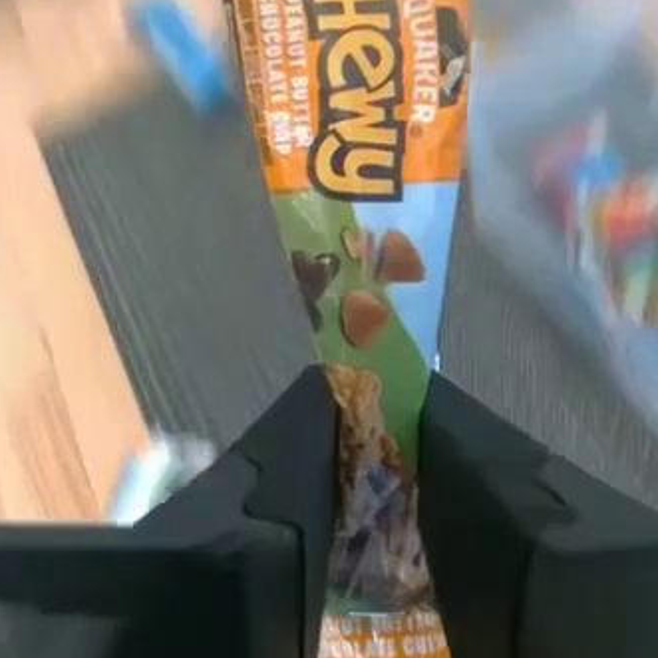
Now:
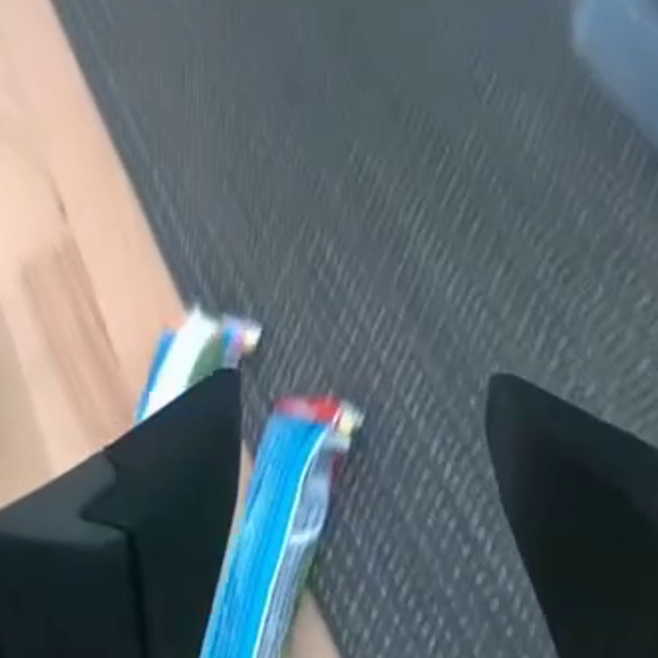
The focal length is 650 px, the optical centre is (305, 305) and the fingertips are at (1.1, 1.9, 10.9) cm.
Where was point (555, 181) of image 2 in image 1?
[467, 338]
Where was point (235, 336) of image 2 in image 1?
[191, 460]
